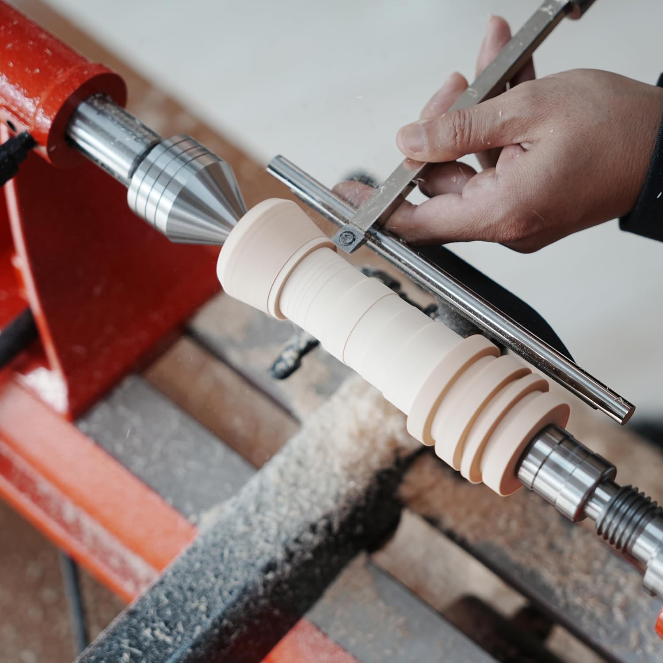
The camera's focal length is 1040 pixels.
Prompt: Length of the steel rod (longest side)? Report lengths in cm. No need to be exact. Say it as you would aloud.
Response: twenty centimetres

Prompt: What depth does the camera see the steel rod at? Report lengths in cm. No need to be exact. Say it as you would aloud.
Response: forty-seven centimetres

Prompt: Can I get the width of the steel rod? Report lengths in cm. No need to be exact. Say it as you would aloud.
Response: one centimetre

